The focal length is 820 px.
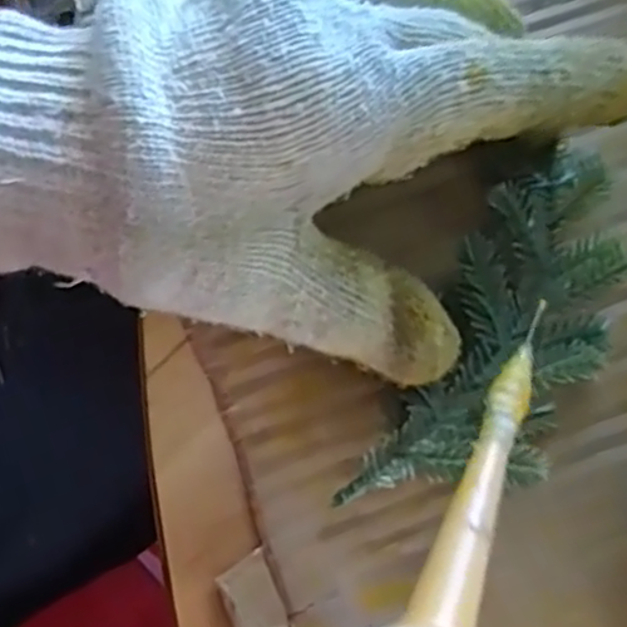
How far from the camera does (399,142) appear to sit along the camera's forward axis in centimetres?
19.7

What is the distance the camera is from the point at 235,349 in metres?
0.23

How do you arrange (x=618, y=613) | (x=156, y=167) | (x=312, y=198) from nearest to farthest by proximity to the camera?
(x=156, y=167) < (x=312, y=198) < (x=618, y=613)

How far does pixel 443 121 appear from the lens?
19.6cm

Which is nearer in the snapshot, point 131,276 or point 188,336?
point 131,276

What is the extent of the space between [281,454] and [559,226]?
10.3cm

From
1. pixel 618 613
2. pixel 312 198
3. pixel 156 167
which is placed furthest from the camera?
pixel 618 613

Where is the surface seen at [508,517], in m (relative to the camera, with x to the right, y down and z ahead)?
(0.053, 0.056, 0.228)

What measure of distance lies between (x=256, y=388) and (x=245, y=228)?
2.20 inches

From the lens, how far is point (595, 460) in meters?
0.24

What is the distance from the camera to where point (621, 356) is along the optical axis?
0.24m

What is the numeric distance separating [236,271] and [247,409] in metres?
0.05

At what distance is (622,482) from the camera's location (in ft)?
0.77

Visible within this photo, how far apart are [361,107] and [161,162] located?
48 mm

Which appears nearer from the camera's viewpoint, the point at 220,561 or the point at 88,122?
the point at 88,122

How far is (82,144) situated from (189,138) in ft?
0.08

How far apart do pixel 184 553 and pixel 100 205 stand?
0.331 ft

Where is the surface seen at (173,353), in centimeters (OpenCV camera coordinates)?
(-4.1, 1.2, 23.6)

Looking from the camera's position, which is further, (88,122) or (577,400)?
(577,400)

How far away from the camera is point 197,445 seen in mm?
233

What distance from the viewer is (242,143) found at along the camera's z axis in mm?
186

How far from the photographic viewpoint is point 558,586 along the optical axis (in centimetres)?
22.6

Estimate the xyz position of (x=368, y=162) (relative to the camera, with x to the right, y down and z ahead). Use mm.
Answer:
(13, -37, 198)
